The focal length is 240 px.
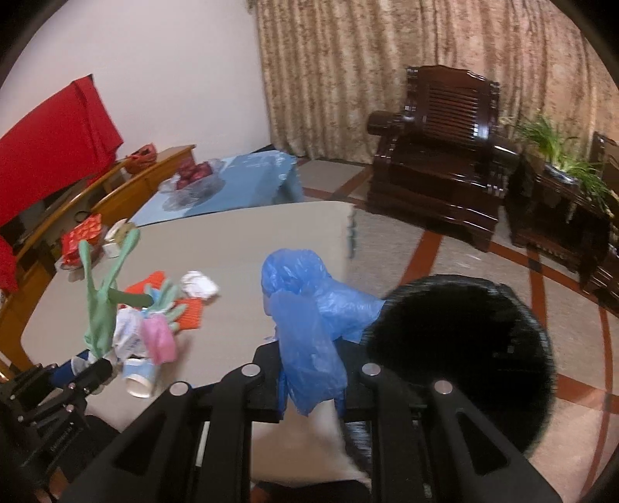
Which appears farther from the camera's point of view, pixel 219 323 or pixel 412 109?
pixel 412 109

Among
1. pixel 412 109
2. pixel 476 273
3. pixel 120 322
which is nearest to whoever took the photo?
pixel 120 322

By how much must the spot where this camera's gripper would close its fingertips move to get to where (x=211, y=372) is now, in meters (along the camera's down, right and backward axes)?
(0.126, -0.148, -0.178)

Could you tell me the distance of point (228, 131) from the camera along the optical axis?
1972 mm

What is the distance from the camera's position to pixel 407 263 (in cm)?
110.0

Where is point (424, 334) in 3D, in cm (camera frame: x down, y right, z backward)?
(12.7, 20.3, -37.5)

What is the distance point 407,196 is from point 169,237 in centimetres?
117.4

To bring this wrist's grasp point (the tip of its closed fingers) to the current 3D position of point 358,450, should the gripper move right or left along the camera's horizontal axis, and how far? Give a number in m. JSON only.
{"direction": "right", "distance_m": 0.050}

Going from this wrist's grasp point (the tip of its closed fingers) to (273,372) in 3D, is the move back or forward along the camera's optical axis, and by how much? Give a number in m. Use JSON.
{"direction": "back", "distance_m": 0.045}

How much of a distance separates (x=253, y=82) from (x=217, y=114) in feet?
1.972

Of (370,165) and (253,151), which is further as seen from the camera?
(253,151)

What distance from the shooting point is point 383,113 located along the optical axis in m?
1.094

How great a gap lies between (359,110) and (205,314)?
83.84 inches

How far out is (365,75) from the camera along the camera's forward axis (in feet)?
5.026

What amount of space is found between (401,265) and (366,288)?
229 millimetres

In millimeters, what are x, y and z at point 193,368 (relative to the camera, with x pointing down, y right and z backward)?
(165, -182, -313)

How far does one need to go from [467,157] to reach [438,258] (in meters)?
0.851

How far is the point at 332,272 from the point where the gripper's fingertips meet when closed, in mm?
308

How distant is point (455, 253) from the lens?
109.8cm

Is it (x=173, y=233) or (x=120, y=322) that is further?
(x=173, y=233)

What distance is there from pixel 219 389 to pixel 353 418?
0.047 metres

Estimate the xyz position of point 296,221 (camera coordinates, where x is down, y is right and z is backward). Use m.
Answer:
(-0.100, -0.033, -0.565)

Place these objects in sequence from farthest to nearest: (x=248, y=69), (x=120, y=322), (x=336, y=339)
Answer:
(x=248, y=69), (x=120, y=322), (x=336, y=339)

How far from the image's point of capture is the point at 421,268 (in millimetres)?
1064

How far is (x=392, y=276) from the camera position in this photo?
1.057 m

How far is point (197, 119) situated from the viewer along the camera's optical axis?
1641 millimetres

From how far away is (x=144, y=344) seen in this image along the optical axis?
301 millimetres
